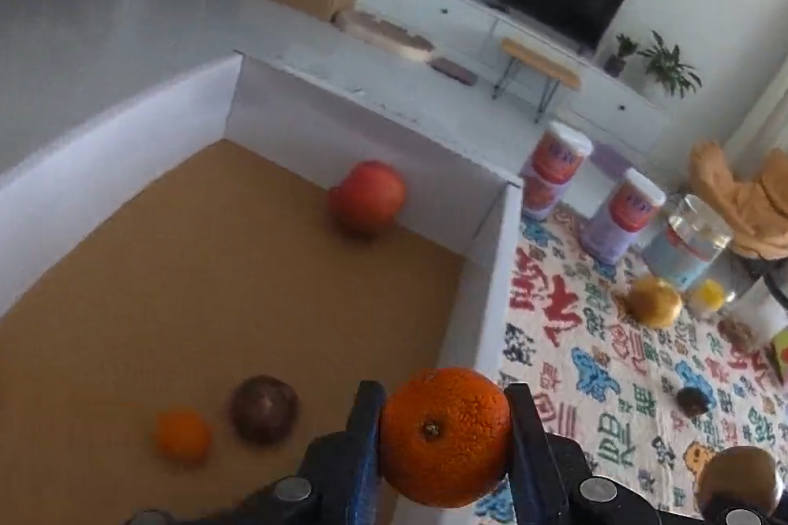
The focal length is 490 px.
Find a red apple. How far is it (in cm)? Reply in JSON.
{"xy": [366, 197], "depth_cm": 40.8}
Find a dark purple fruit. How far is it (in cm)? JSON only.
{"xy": [264, 408], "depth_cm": 26.3}
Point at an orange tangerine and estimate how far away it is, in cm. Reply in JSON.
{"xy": [445, 436], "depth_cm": 10.0}
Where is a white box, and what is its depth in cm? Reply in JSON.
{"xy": [494, 269], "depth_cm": 33.5}
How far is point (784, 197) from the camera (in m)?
2.10
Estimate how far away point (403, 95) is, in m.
2.13
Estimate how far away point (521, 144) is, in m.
2.28
